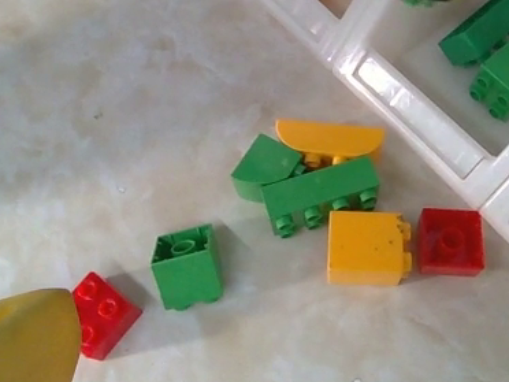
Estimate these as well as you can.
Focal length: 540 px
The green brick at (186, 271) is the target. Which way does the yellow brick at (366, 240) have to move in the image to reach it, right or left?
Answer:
left
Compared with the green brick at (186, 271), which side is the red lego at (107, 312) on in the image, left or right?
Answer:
left
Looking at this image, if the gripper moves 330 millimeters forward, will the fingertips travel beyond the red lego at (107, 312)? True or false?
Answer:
true
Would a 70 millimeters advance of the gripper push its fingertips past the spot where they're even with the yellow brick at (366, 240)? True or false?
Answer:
false
